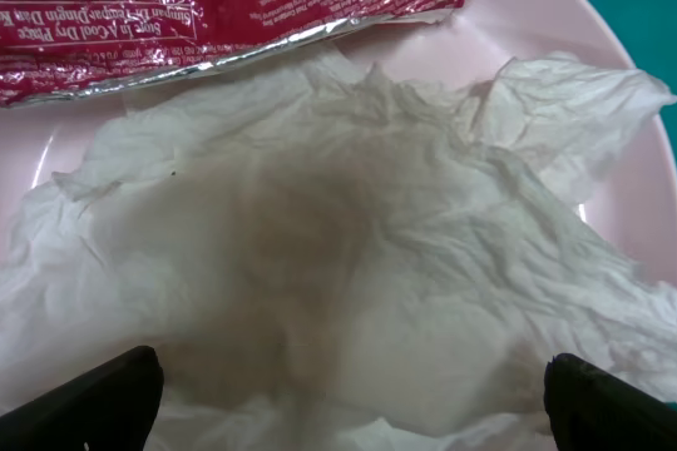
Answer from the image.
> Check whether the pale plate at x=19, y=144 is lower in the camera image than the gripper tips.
No.
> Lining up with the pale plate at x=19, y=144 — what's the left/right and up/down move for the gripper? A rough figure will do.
Roughly 3 inches to the left and 2 inches up.
